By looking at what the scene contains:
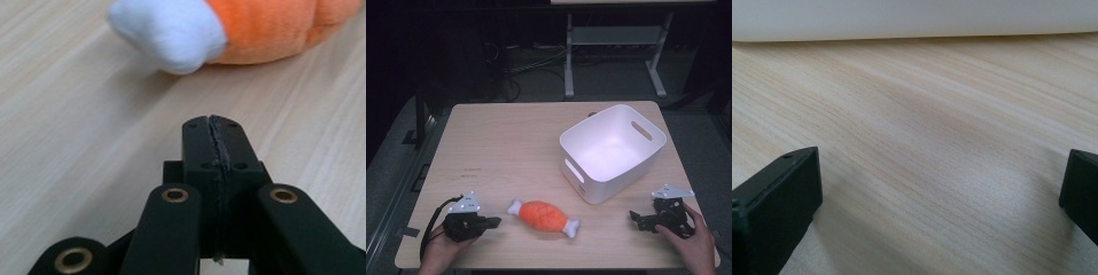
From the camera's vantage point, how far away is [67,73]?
15.9 cm

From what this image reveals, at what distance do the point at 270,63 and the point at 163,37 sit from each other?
85mm

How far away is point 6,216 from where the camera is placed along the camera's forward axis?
0.127 meters

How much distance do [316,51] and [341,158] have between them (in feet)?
0.225

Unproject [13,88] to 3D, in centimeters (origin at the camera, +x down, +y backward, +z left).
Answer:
(-2.3, -15.1, 8.0)

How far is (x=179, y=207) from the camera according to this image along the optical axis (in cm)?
6.8

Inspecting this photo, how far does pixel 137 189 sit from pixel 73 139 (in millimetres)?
37

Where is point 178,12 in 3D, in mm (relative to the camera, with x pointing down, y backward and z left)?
(-47, -120, 2)

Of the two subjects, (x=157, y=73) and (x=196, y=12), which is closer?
(x=196, y=12)

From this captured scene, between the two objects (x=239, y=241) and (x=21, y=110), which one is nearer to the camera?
(x=239, y=241)

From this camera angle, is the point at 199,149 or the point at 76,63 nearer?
the point at 199,149

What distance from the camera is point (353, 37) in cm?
20.1

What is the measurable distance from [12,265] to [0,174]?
1.44 inches

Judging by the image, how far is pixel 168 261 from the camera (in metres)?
0.054

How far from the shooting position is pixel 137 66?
16.7 centimetres

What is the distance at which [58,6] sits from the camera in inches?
6.90

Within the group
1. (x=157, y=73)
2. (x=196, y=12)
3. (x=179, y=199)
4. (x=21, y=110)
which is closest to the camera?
(x=179, y=199)

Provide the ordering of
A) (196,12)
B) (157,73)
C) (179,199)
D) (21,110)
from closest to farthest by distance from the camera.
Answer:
(179,199)
(196,12)
(21,110)
(157,73)

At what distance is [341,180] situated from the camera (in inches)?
6.18

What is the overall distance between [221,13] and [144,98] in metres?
0.055

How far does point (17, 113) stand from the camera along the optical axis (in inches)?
5.73

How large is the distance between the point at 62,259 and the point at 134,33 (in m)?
0.094

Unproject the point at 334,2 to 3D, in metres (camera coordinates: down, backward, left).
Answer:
(-0.063, -0.148, -0.071)
